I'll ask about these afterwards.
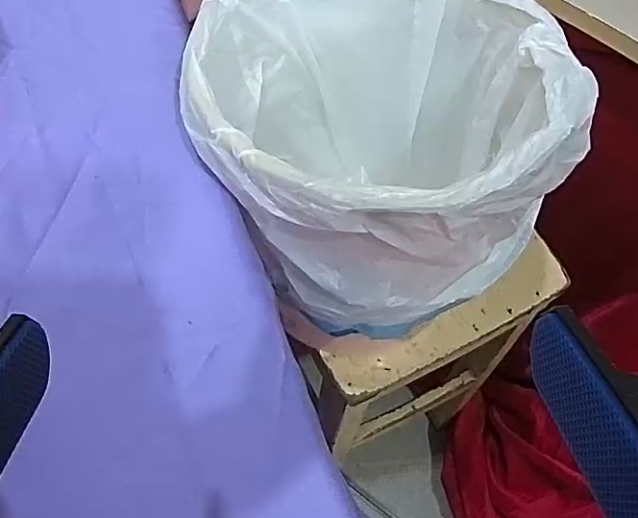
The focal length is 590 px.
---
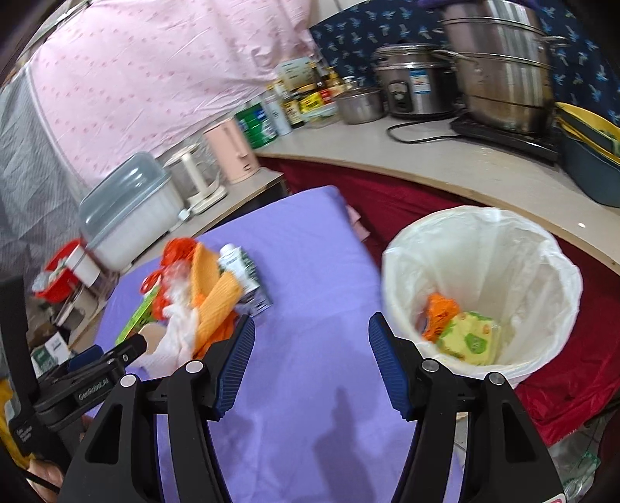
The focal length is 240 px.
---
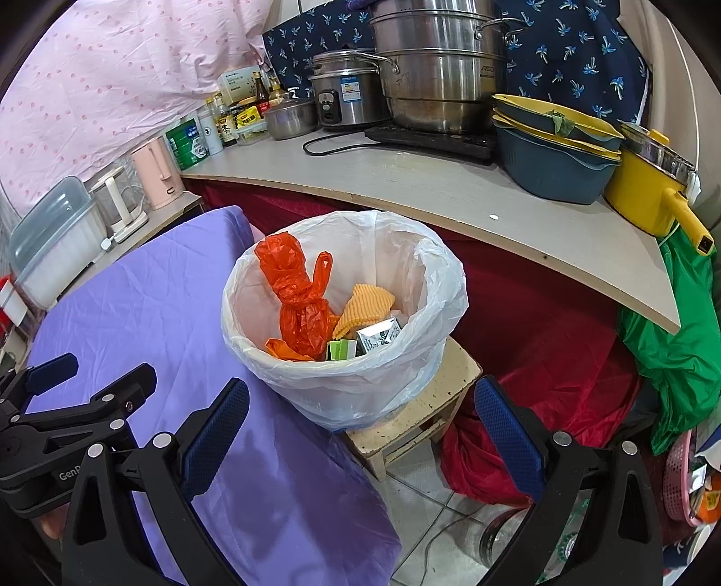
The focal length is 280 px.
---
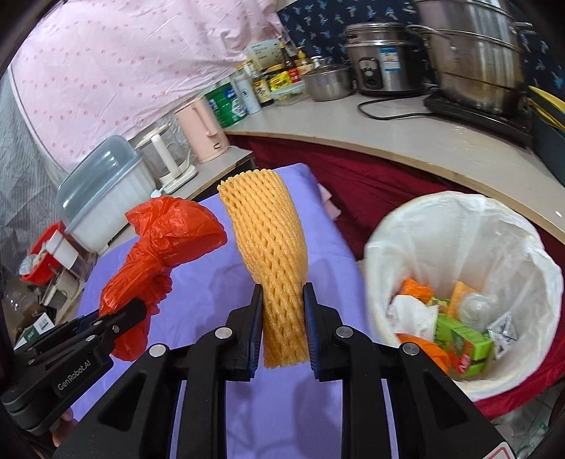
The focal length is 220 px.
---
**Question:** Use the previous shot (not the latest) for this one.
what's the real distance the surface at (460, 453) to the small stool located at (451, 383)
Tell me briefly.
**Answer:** Around 38.8 centimetres.

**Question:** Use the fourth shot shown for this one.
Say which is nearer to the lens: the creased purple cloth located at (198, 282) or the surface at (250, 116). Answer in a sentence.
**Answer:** The creased purple cloth located at (198, 282) is nearer.

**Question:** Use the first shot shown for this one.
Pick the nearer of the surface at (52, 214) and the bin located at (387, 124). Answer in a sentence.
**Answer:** It looks like the surface at (52, 214) is nearer.

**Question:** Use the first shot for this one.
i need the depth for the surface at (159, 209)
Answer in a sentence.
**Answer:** The camera is 32.0 centimetres from the surface at (159, 209).

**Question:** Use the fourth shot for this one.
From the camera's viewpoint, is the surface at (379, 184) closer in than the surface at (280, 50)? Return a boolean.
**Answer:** true

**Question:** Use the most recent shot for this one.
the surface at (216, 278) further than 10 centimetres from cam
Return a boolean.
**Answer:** true

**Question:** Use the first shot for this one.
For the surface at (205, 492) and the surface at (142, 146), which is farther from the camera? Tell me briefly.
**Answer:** The surface at (142, 146), I'd say.

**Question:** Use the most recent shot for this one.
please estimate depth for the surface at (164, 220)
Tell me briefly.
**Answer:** 15.9 centimetres from the camera.

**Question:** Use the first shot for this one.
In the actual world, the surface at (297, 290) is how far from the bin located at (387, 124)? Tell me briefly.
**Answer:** 22.1 centimetres or so.

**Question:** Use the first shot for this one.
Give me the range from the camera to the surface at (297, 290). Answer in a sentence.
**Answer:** The camera is 37.6 centimetres from the surface at (297, 290).

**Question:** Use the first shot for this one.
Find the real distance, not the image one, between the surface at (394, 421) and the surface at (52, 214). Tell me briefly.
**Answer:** Approximately 54.6 centimetres.

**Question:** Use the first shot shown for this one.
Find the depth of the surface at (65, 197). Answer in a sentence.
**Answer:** I'd estimate 31.9 centimetres.

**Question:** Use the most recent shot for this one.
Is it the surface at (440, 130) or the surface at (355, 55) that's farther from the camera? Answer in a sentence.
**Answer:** My answer is the surface at (355, 55).

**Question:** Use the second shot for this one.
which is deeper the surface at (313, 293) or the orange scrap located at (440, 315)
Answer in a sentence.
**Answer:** That would be the orange scrap located at (440, 315).

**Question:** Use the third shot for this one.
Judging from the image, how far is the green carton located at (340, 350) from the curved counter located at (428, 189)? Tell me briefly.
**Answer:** approx 26.4 centimetres

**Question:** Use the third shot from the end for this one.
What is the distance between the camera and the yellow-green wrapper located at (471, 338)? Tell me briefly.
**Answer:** About 31.7 centimetres from the camera.

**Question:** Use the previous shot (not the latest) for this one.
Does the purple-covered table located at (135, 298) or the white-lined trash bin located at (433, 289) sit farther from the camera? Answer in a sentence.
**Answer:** The purple-covered table is more distant.

